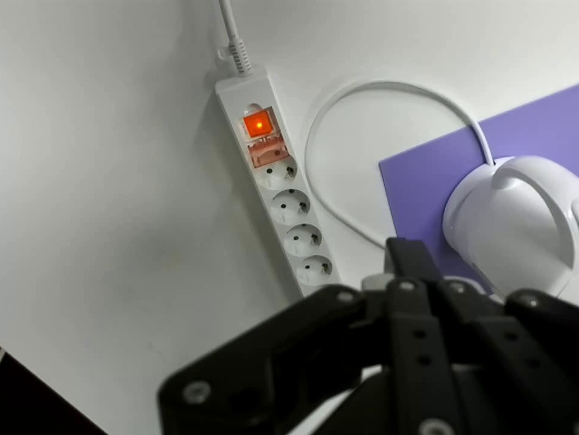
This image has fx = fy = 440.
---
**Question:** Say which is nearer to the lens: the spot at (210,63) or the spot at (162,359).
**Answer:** The nearer one is the spot at (210,63).

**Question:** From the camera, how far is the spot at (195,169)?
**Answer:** Its depth is about 45.1 cm.

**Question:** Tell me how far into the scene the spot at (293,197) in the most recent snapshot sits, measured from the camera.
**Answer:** About 44.7 cm.

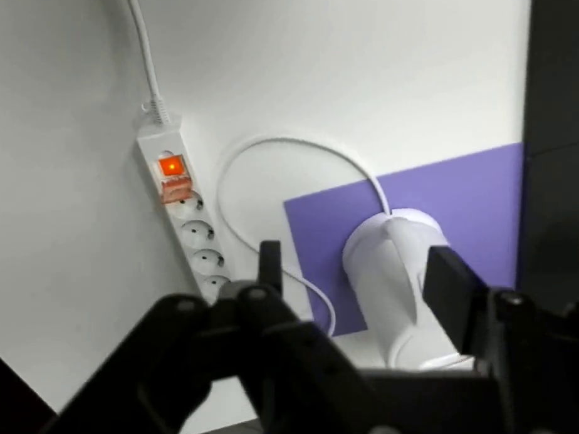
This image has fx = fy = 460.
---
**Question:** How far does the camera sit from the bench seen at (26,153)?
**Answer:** 49.0 cm.

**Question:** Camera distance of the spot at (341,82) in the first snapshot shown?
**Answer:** Looks like 42.7 cm.

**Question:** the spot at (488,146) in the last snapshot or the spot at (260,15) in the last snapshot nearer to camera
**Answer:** The spot at (260,15) in the last snapshot sits closer.

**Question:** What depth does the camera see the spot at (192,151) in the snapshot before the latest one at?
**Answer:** 44.1 cm.

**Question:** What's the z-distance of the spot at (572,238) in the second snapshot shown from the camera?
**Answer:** Approximately 65.7 cm.

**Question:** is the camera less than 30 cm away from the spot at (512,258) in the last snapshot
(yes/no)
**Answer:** No

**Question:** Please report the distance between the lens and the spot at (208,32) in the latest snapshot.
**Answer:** The spot at (208,32) in the latest snapshot sits about 44.7 cm away.

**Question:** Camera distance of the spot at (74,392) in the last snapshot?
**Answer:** 71.3 cm or so.

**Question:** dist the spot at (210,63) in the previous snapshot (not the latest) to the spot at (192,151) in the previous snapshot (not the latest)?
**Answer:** Best guess: 8.5 cm.

